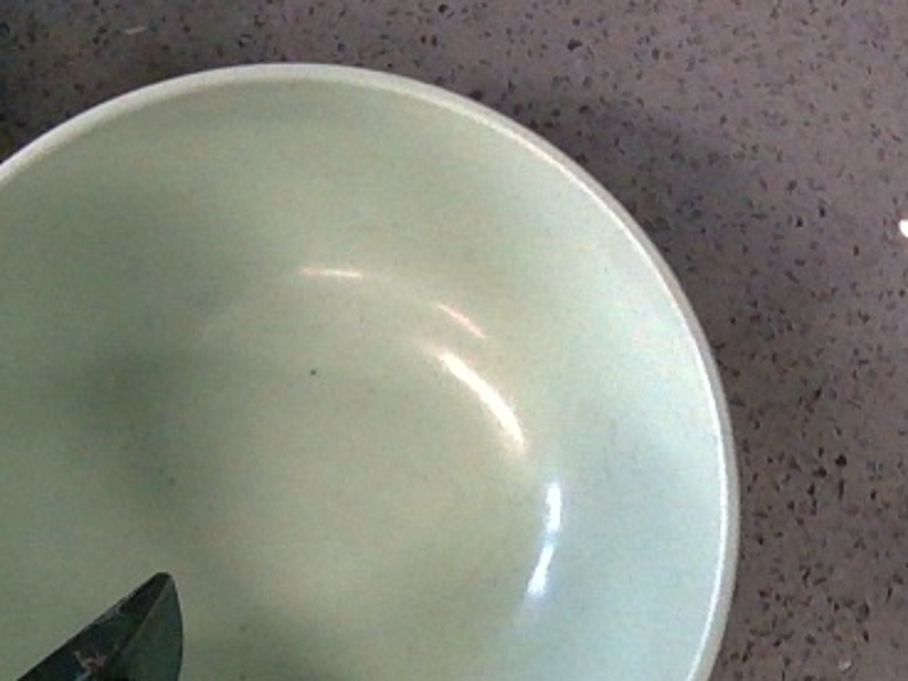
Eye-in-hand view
Prompt: In this image, is the bowl @ column 294, row 339 less than 30 centimeters from the tips of the fingers? Write 1 for yes and 0 for no.
Response: 1

